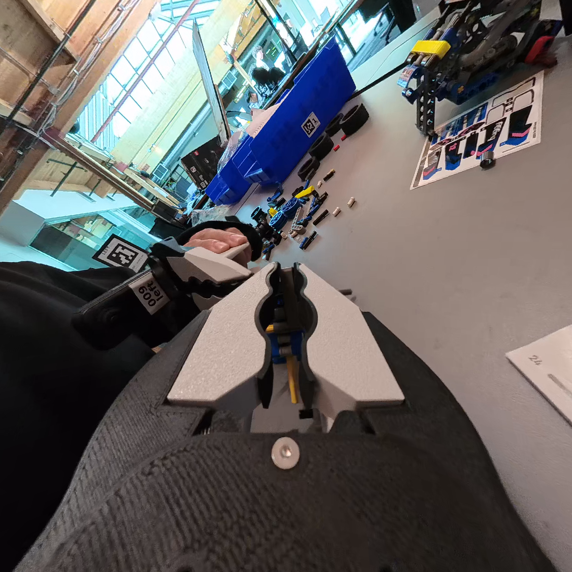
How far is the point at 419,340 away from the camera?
0.438 feet

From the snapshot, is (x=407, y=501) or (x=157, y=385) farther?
(x=157, y=385)

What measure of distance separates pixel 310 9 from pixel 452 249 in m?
5.973

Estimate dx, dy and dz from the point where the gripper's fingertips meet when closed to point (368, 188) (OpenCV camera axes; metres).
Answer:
(0.091, -0.093, 0.111)

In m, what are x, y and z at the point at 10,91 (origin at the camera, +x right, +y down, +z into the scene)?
(-3.883, -2.743, 3.387)

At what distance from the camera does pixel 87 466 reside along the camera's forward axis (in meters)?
0.051

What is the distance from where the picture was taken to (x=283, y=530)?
1.58 inches

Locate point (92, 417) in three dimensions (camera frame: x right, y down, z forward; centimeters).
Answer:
(-19.4, 13.2, 24.2)

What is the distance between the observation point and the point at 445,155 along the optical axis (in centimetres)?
20.4

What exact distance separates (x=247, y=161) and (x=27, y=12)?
4801 mm

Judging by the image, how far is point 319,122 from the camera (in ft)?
1.731

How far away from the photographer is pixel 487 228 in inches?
5.54

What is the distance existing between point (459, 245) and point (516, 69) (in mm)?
182

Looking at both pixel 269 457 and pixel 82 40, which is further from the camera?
pixel 82 40

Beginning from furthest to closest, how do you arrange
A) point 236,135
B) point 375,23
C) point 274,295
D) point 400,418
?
point 375,23
point 236,135
point 274,295
point 400,418

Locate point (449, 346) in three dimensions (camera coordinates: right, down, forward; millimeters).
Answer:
(83, 30, 121)

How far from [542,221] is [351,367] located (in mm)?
134

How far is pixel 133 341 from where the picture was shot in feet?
1.134

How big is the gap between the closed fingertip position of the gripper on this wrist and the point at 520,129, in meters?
0.183

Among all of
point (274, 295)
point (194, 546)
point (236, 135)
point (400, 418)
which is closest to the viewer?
point (194, 546)

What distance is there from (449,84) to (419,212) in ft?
0.401

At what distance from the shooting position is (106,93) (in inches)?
182.78

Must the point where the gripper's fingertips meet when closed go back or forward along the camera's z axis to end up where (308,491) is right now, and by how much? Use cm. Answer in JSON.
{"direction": "back", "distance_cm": 10.8}

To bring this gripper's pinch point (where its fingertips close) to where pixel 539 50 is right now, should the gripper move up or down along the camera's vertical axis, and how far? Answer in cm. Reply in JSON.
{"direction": "up", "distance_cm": 15.9}

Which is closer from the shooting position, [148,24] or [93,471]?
[93,471]

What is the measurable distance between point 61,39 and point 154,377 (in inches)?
212.12

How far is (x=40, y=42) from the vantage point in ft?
10.804
